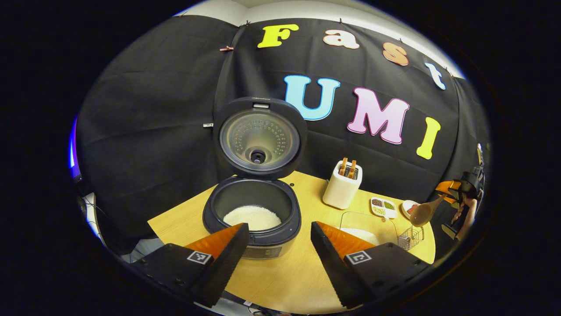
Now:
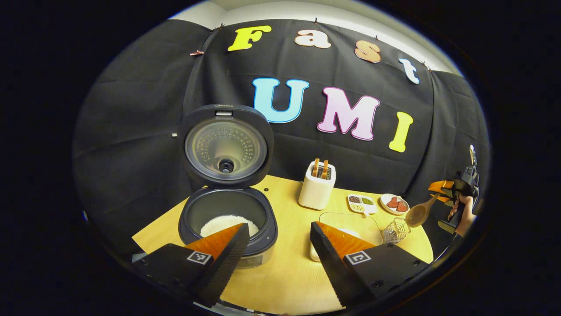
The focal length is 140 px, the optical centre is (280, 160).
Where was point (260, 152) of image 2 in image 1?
[293, 145]
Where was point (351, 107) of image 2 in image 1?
[381, 109]
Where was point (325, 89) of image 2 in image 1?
[356, 90]
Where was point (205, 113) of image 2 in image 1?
[242, 104]
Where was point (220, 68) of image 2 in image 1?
[251, 64]
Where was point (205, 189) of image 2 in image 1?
[234, 178]
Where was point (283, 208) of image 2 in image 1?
[307, 203]
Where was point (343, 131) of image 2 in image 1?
[373, 133]
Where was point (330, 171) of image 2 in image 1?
[357, 172]
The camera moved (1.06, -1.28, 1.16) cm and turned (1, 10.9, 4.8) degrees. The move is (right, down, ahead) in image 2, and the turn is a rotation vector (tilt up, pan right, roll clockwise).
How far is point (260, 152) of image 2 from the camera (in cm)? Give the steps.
Match in image 1: (293, 145)
Lens distortion: small
Without the rotation = (293, 145) rotated by (-1, -10.9, -4.8) degrees = (265, 148)
Disparity in x = 265 - 260 = 5 px, too small to triangulate
Depth by eye: about 34.3 cm
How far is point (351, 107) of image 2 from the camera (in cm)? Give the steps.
Match in image 1: (381, 109)
Lens distortion: too large to triangulate
Depth by eye: about 65.7 cm
